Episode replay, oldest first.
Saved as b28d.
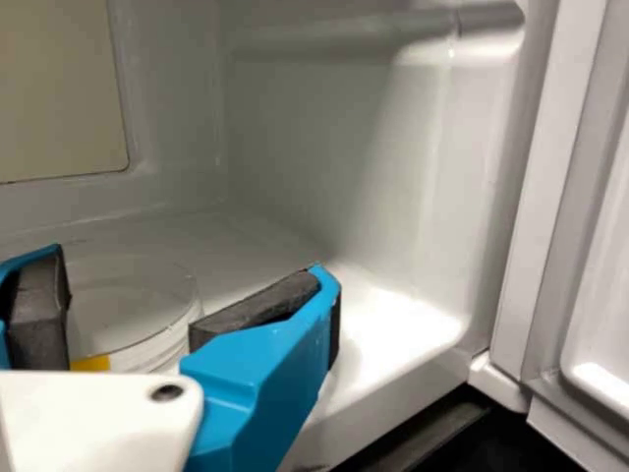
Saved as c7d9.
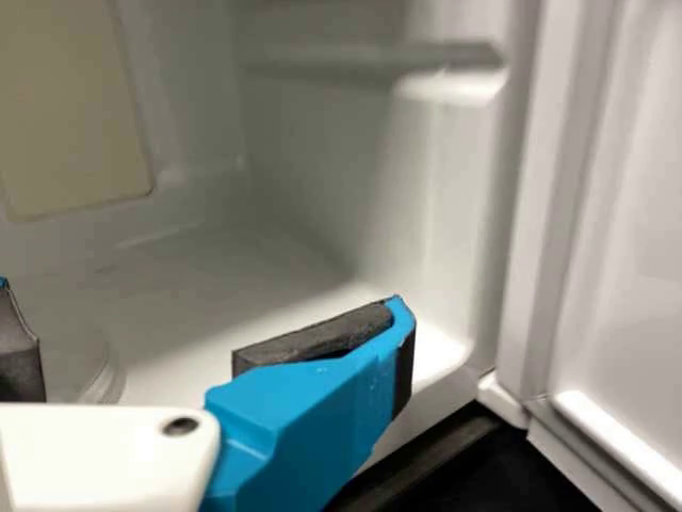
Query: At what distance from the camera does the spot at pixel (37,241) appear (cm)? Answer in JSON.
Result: {"estimate_cm": 33.0}
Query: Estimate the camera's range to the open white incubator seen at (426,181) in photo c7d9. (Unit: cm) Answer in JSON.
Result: {"estimate_cm": 23.2}
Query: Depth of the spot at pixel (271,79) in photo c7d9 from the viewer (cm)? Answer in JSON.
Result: {"estimate_cm": 33.5}
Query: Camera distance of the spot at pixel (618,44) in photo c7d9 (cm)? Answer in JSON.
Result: {"estimate_cm": 15.2}
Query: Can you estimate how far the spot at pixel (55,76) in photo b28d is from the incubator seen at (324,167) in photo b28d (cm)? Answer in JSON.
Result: {"estimate_cm": 17.5}
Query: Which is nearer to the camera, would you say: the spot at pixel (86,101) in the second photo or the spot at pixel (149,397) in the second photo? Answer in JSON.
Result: {"estimate": "spot at pixel (149,397) in the second photo"}
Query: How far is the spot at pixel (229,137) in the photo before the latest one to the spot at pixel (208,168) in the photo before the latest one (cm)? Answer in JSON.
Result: {"estimate_cm": 2.9}
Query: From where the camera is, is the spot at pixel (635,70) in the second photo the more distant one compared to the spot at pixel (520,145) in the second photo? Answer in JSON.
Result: {"estimate": false}
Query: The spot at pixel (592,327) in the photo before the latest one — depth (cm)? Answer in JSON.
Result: {"estimate_cm": 16.9}
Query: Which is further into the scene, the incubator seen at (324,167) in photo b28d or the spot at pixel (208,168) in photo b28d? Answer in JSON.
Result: {"estimate": "spot at pixel (208,168) in photo b28d"}
